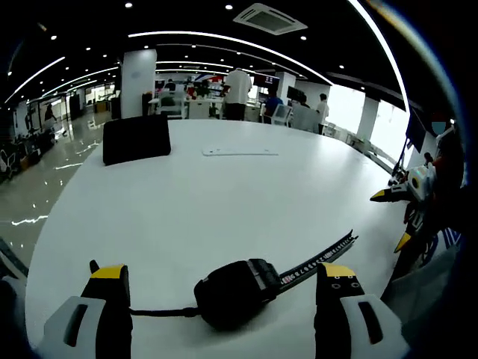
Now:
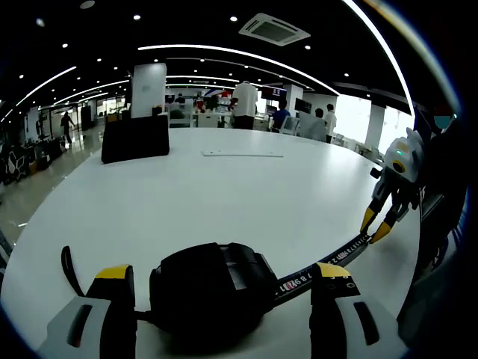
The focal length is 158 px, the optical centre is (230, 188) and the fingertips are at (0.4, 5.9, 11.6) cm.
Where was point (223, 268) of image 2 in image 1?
[251, 277]
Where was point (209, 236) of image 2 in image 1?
[215, 235]
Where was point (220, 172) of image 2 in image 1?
[222, 174]
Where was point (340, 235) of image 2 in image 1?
[330, 231]
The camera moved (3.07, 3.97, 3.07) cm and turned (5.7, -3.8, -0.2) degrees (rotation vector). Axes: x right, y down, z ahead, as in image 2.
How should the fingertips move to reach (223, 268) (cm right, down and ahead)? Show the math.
Match in image 1: (251, 277)
Lens distortion: too large to triangulate
Depth by eye: about 7.2 cm
Right of the camera: about -0.4 cm
Down from the camera: about 3.9 cm
Offset = (right, down, depth) - fingertips = (-0.4, 3.9, 7.2) - (0.4, 5.9, 11.6) = (-0.8, -2.0, -4.4) cm
Between the fingers? no
